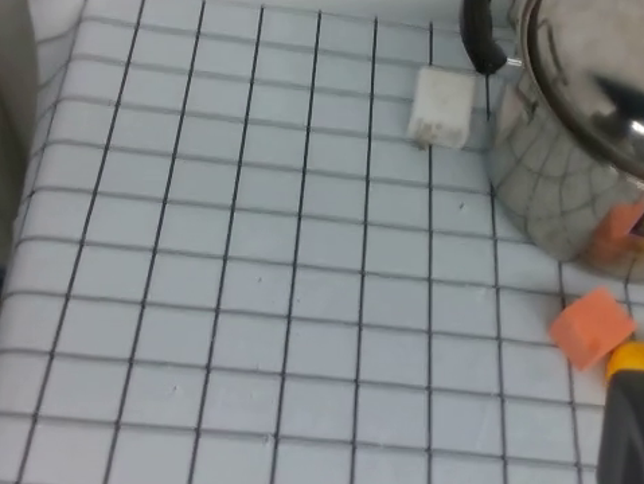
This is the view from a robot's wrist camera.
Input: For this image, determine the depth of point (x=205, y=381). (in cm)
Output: Approximately 51.8cm.
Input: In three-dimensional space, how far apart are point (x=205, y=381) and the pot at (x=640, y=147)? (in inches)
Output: I'd say 11.8in.
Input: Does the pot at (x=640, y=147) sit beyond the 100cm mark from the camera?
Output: no
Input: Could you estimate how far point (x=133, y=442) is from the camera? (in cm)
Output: That's 49.4cm.
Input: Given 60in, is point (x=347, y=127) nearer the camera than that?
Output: yes
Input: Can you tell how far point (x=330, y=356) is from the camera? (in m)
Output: It's about 0.534m away.
